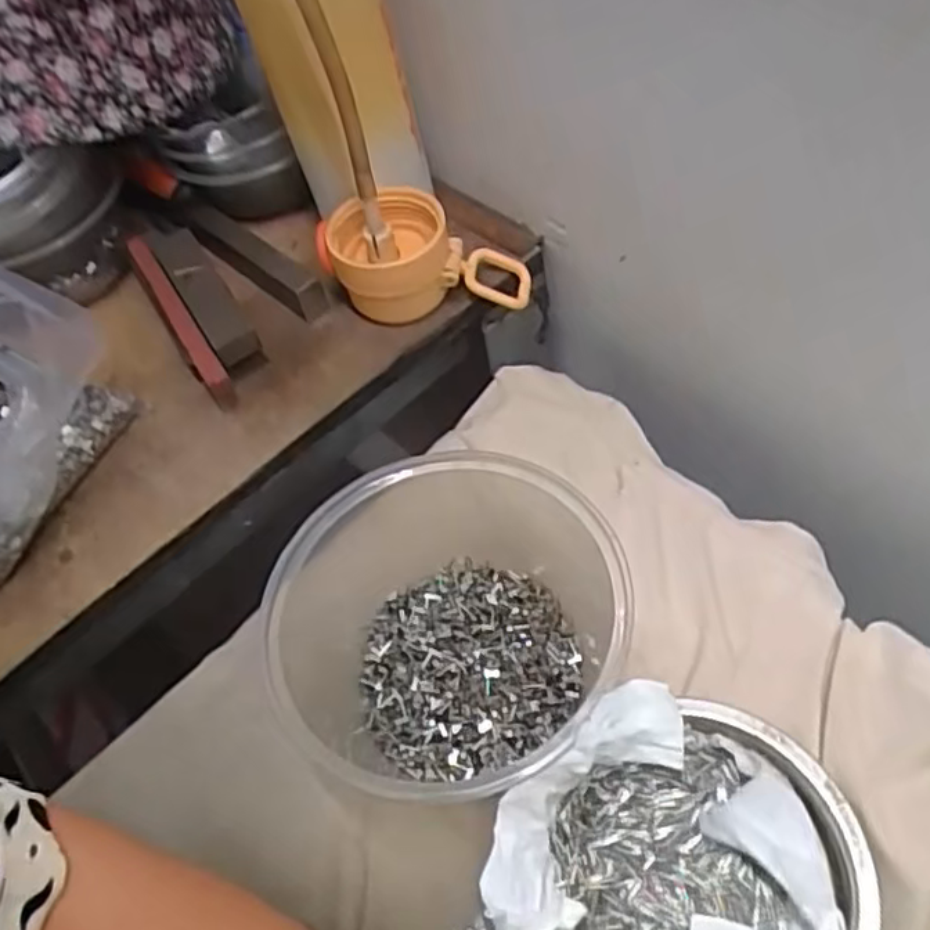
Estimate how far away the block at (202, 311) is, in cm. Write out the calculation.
Edges: (127, 239), (224, 394)
True size ≈ 10.3 cm
Size in the image = sqrt((224 - 127)^2 + (394 - 239)^2) = 183 px
Focal length ≈ 820 px
Depth = focal length * true size / size in the image = 820 * 10.3 / 183 = 46.2 cm
